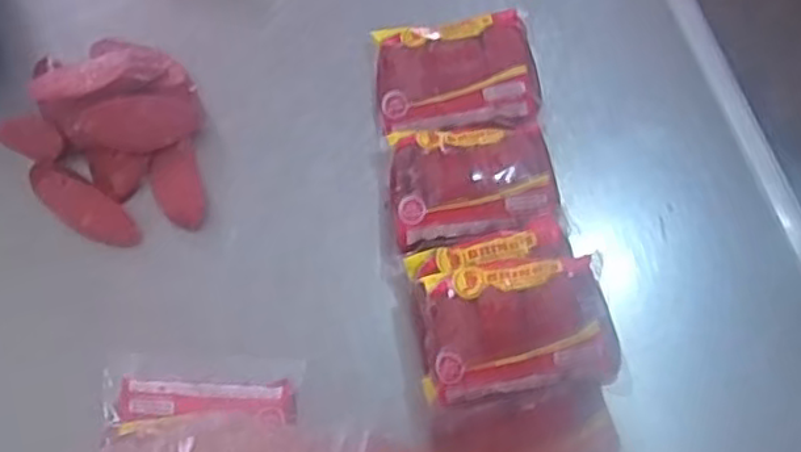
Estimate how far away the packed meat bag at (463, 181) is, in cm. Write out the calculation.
Edges: (388, 197), (550, 159)
Real size ≈ 13.6 cm
Size in pixels = sqrt((550 - 388)^2 + (197 - 159)^2) = 166 px
Focal length ≈ 810 px
Distance from the camera = focal length * real size / size in pixels = 810 * 13.6 / 166 = 66.4 cm
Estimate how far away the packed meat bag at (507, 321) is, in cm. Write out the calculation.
Edges: (422, 344), (611, 319)
Real size ≈ 13.6 cm
Size in pixels = sqrt((611 - 422)^2 + (344 - 319)^2) = 191 px
Distance from the camera = focal length * real size / size in pixels = 810 * 13.6 / 191 = 57.7 cm
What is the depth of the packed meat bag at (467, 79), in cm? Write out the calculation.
Edges: (375, 88), (535, 63)
Real size ≈ 13.9 cm
Size in pixels = sqrt((535 - 375)^2 + (88 - 63)^2) = 162 px
Distance from the camera = focal length * real size / size in pixels = 810 * 13.9 / 162 = 69.5 cm
